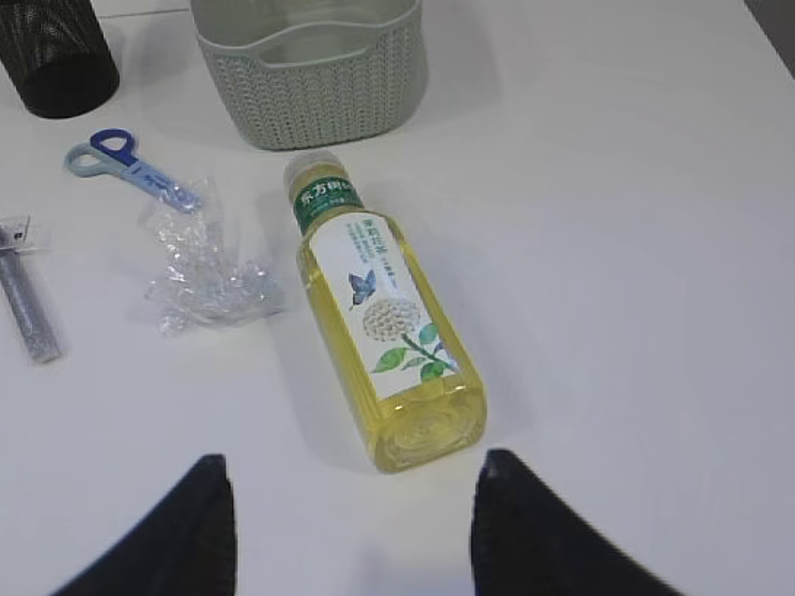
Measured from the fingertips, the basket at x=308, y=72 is 38.3 centimeters away.
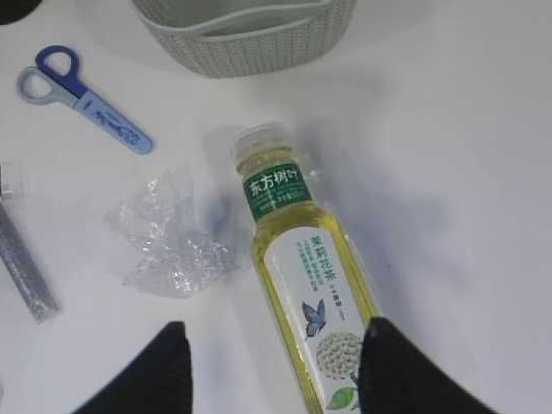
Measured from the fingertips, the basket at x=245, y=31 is 23.8 centimeters away.
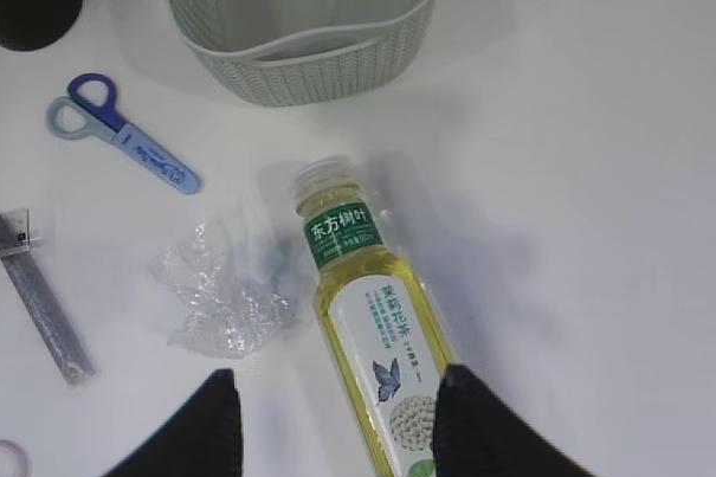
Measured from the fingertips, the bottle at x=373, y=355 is 17.8 centimeters away.
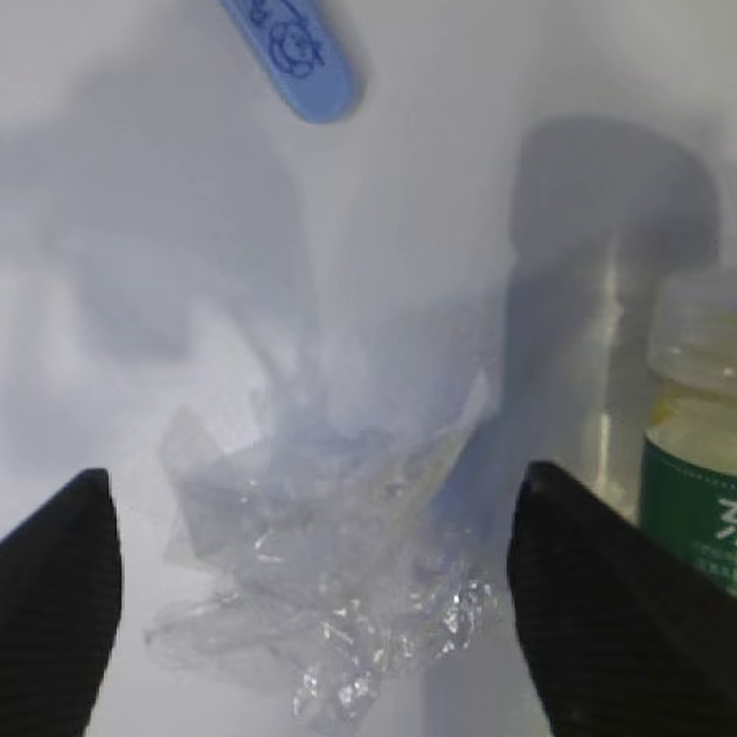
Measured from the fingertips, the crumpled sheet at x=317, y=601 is 7.7 centimeters away.
